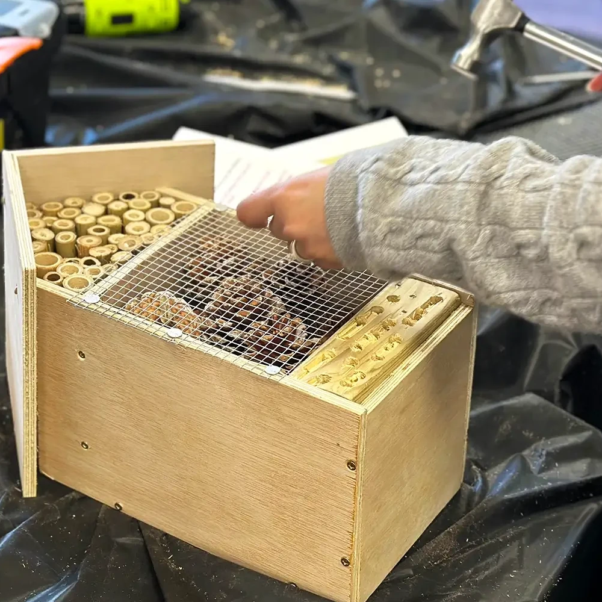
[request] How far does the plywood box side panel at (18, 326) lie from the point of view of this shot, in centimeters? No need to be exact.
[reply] approximately 112 cm
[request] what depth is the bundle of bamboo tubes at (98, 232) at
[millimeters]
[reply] approximately 1174 mm
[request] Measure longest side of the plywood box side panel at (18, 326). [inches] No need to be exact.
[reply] approximately 10 in
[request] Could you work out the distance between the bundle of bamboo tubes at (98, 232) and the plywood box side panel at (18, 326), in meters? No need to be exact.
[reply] approximately 0.11 m
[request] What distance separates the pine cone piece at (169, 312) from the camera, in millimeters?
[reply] approximately 1060 mm
